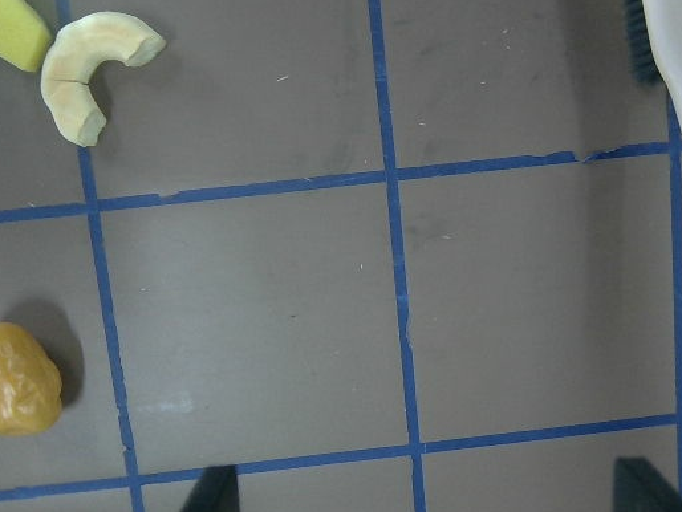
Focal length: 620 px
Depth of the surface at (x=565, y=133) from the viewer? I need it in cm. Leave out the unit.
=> 49.7
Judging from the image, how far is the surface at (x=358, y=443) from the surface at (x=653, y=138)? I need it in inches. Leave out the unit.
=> 14.1
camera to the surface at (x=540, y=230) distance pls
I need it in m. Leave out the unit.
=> 0.509
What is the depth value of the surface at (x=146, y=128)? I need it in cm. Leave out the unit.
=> 50.3
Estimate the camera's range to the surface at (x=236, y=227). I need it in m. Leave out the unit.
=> 0.512
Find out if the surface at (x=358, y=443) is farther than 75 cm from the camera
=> nope
